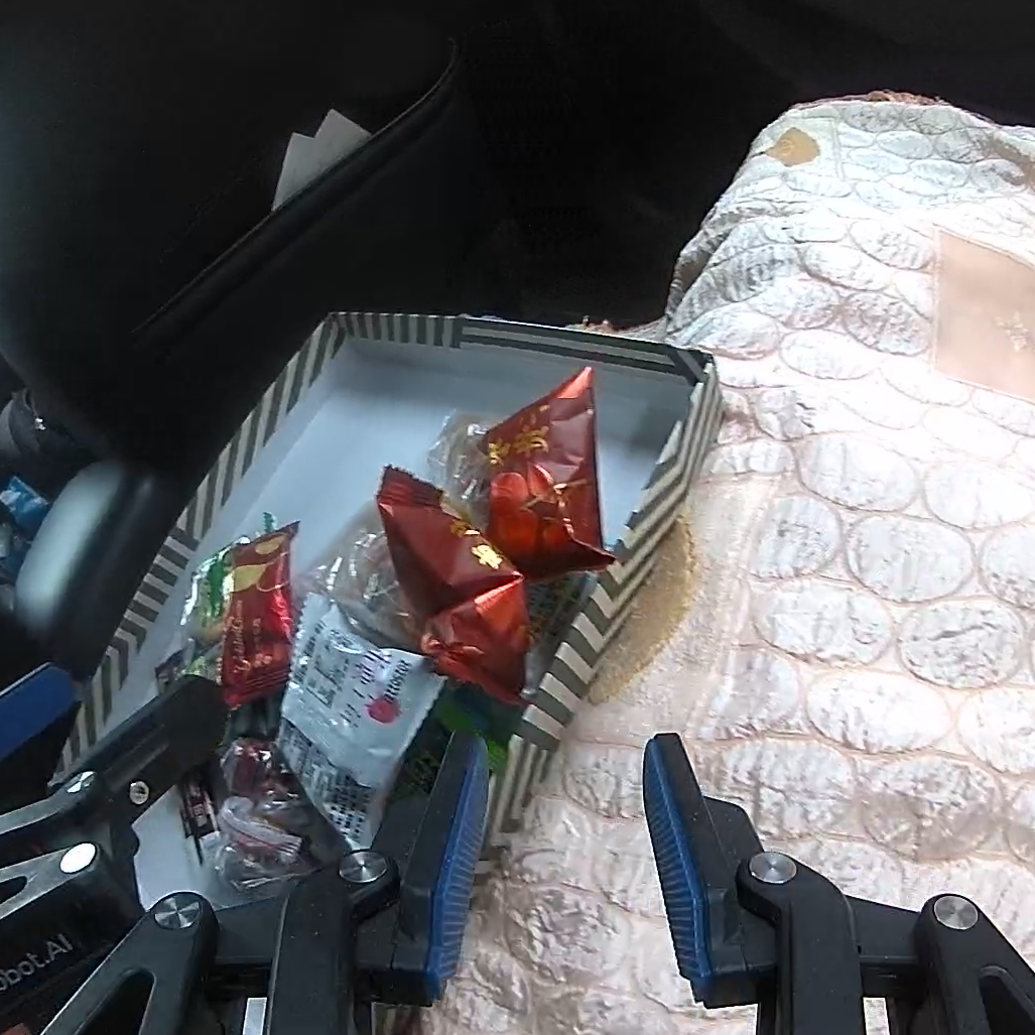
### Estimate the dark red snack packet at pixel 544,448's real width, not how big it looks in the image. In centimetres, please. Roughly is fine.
3 centimetres

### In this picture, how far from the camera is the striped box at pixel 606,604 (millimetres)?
191 millimetres

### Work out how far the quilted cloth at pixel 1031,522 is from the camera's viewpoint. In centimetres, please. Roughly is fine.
17 centimetres

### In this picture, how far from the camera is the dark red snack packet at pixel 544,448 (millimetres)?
187 millimetres

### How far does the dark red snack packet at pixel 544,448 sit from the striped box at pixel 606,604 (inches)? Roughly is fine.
2 inches

